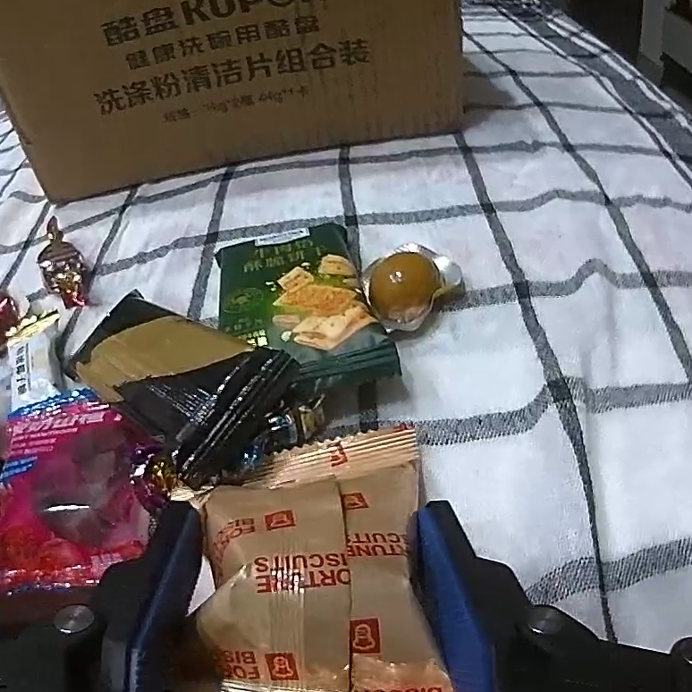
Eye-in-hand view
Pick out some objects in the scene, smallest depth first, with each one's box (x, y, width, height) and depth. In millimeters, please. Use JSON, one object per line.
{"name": "black snack packet", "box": [67, 292, 230, 195], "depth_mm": 140}
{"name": "green cracker packet", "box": [216, 223, 185, 170], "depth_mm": 172}
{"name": "round brown candy", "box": [368, 251, 75, 73], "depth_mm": 181}
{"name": "white candy wrapper", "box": [7, 311, 62, 101], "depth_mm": 185}

